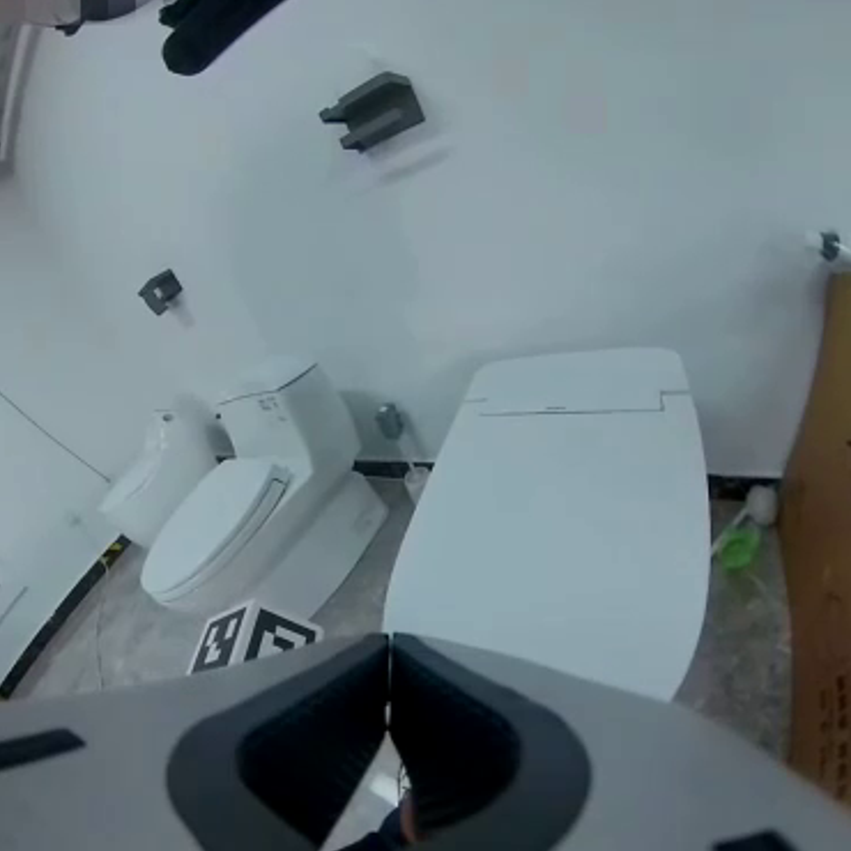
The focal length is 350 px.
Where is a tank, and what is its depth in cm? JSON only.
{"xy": [286, 412], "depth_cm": 87.5}
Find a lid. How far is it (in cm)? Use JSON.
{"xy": [240, 491], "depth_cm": 86.3}
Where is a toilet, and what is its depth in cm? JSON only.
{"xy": [281, 520], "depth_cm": 86.5}
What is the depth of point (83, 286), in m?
1.51
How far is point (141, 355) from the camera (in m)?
1.73
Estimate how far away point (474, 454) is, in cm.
55.0
